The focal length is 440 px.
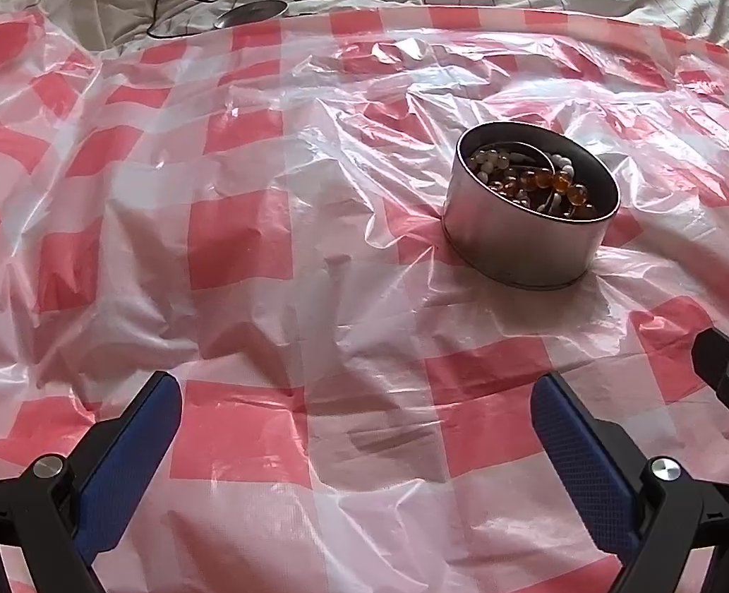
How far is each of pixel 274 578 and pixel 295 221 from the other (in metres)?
0.173

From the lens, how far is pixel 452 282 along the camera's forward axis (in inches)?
8.53

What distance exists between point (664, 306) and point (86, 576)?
0.262m

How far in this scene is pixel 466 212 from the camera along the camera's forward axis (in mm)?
220

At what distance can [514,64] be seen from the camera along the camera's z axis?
0.363 meters

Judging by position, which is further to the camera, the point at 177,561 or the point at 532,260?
the point at 532,260

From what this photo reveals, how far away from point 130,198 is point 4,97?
202 millimetres

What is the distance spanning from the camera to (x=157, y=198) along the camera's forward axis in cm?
23.1

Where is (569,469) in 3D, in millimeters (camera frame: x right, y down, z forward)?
(49, 42, 90)

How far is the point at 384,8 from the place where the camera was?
418 millimetres

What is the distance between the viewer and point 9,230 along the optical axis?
21.2cm

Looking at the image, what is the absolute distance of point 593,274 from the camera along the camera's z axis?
0.734ft

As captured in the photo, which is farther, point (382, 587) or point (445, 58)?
point (445, 58)

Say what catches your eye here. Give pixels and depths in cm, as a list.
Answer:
- round metal tin (526, 247): 20.7 cm
- red-and-white checked plastic sheet (216, 247): 21.5 cm

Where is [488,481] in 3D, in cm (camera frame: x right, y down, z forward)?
(5.1, 7.7, 16.3)

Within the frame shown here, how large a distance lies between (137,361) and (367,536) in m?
0.137

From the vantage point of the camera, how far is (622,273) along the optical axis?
0.729ft

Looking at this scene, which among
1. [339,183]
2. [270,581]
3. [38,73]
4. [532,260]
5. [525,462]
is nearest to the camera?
[270,581]
